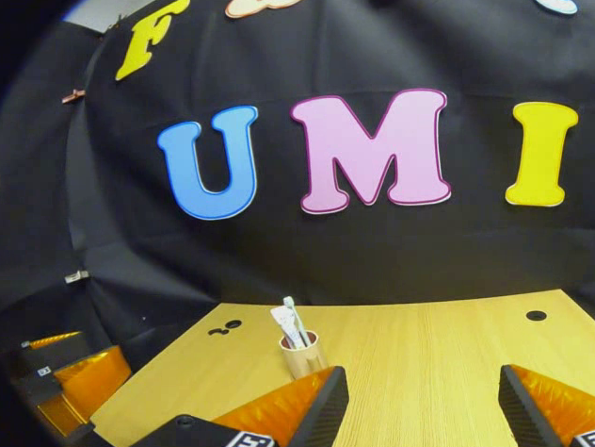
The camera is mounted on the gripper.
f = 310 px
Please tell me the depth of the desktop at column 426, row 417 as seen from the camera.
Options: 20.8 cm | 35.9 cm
35.9 cm
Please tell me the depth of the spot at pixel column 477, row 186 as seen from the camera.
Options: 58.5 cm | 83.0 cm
58.5 cm
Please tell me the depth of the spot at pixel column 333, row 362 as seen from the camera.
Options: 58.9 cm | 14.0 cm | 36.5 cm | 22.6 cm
58.9 cm
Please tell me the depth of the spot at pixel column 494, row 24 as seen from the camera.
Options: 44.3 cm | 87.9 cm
44.3 cm
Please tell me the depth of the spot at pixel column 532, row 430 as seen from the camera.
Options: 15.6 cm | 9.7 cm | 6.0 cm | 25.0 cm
6.0 cm
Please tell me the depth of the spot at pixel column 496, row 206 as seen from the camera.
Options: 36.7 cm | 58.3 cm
58.3 cm
